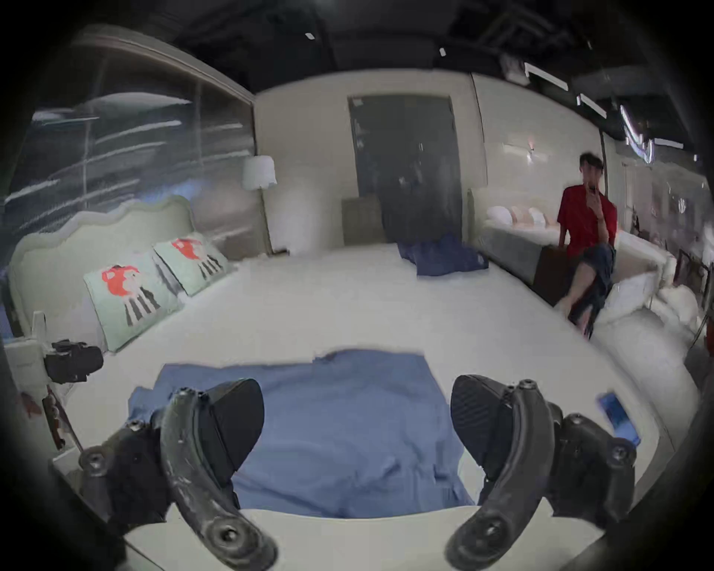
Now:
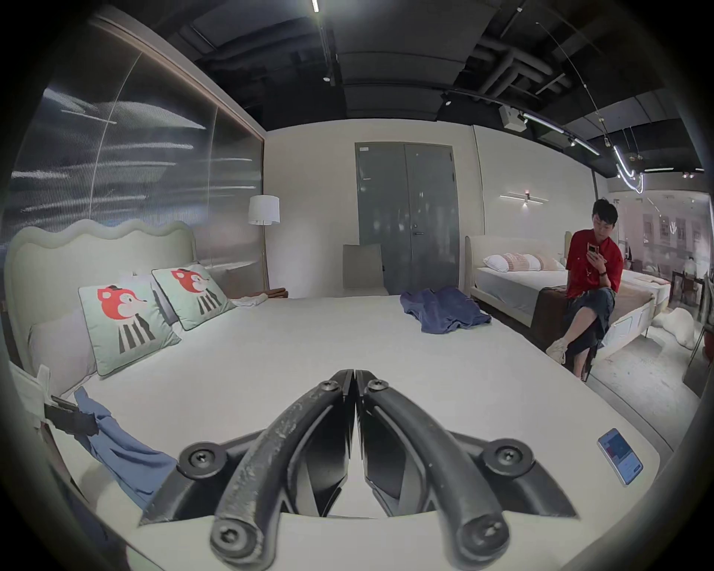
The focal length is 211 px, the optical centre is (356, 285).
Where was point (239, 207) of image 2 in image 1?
[233, 172]
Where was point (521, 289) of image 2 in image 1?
[524, 244]
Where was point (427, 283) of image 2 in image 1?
[429, 236]
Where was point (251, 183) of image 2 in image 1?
[244, 148]
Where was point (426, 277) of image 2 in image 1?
[429, 229]
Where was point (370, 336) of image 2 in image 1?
[366, 281]
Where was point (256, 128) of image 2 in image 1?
[243, 93]
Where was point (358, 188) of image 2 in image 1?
[355, 143]
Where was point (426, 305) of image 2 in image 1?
[423, 251]
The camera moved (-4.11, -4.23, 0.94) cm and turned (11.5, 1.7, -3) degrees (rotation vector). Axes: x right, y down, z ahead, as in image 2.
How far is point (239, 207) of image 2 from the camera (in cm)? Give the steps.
Same point in image 1: (233, 172)
Lens distortion: too large to triangulate
Estimated depth ≈ 219.9 cm
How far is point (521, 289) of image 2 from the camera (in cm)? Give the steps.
Same point in image 1: (524, 244)
Lens distortion: too large to triangulate
Estimated depth ≈ 160.8 cm
